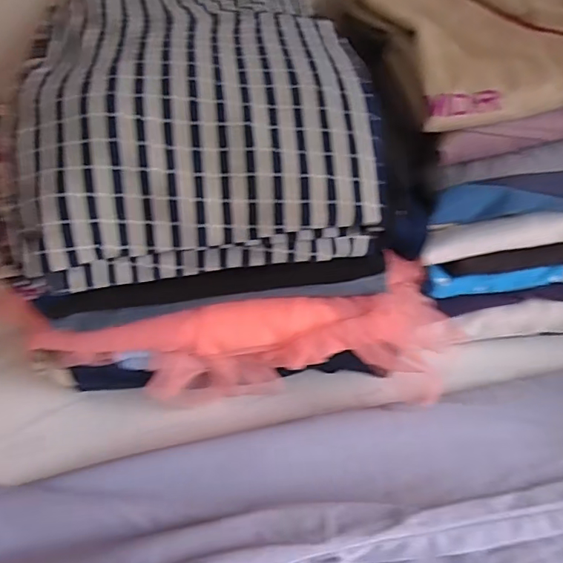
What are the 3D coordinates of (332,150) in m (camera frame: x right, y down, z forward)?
(0.027, -0.069, 0.269)

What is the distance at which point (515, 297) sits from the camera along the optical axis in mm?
454

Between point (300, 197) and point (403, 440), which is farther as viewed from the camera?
point (403, 440)

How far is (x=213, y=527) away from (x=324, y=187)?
0.702 feet

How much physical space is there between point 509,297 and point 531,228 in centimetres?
6.6

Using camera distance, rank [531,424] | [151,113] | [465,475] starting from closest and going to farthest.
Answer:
[151,113], [465,475], [531,424]

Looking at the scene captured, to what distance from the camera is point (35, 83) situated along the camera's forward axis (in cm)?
27.3

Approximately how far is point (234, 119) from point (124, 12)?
0.147m

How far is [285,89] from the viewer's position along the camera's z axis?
0.279 metres

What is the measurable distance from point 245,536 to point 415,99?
0.309 meters

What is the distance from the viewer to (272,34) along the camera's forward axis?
31.6cm

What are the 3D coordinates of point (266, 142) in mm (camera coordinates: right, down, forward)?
(-8, -73, 264)

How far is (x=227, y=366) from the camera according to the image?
1.217 feet

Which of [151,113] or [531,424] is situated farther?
[531,424]

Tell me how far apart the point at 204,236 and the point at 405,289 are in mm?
220

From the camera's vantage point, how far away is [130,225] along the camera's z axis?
10.09 inches

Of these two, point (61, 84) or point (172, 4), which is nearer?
point (61, 84)

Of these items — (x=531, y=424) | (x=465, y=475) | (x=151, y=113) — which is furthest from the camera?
(x=531, y=424)

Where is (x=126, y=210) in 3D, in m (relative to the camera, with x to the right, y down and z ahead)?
(-0.080, -0.037, 0.255)

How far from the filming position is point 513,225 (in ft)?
1.382

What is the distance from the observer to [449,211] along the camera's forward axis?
1.258 ft

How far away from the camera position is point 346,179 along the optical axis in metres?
0.265

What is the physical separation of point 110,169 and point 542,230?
1.115 ft
